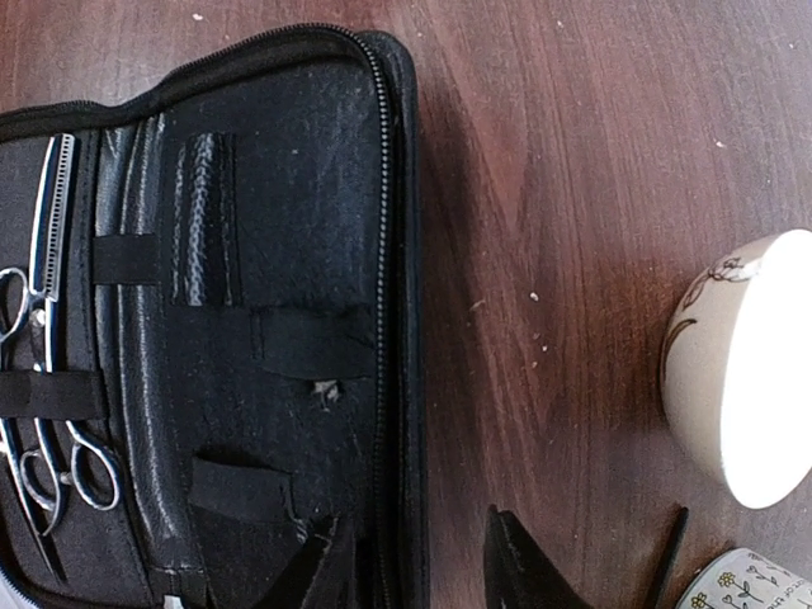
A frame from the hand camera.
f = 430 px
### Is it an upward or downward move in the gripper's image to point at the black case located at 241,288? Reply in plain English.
Move the hand up.

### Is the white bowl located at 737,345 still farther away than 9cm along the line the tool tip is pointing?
No.

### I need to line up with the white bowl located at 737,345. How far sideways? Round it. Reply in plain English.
About 11cm right, I think.

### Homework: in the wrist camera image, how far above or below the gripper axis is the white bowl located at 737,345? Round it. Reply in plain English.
Moving 3cm up aligns it.

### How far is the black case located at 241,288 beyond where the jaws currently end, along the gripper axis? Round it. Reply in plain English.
Looks like 5cm.

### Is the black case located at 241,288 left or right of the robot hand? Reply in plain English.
Left for the black case located at 241,288.

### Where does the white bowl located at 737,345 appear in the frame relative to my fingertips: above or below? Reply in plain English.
The white bowl located at 737,345 appears above the fingertips in the frame.

